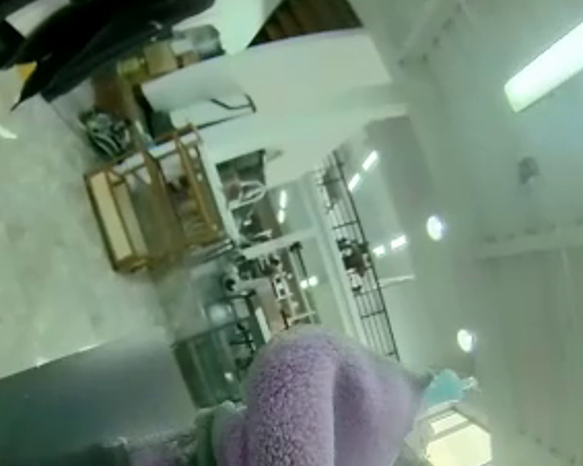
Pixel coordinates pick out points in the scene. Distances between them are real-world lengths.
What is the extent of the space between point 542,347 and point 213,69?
12.701 feet

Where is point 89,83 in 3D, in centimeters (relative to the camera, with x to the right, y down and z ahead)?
(-175.7, -149.1, 264.4)

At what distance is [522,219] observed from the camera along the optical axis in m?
2.305

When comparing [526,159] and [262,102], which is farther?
[262,102]

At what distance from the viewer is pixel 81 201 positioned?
69.52 inches

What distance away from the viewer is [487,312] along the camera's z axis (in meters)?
2.733

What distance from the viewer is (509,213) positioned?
2430 mm

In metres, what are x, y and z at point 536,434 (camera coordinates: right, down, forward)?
(2.485, 1.710, 2.201)

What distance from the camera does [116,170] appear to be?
237.7cm

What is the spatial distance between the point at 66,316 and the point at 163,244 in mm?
955

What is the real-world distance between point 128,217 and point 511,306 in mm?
3280

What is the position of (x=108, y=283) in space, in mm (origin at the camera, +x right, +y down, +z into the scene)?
(-1093, 242, 1700)

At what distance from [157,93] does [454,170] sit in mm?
2837

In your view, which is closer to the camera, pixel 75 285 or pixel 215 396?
pixel 75 285

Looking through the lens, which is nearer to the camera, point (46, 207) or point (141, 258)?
point (46, 207)

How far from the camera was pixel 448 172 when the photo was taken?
285.8 centimetres

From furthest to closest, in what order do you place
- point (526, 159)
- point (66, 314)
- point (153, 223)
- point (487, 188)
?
point (487, 188) > point (153, 223) > point (526, 159) > point (66, 314)

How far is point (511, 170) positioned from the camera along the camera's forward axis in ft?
7.662

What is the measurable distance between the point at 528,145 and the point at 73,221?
9.869 feet

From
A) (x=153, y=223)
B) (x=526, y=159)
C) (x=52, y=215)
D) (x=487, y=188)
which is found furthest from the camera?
(x=487, y=188)

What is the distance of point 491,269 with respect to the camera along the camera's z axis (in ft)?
9.000

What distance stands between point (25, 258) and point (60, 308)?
0.873 feet

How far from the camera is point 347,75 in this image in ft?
11.887
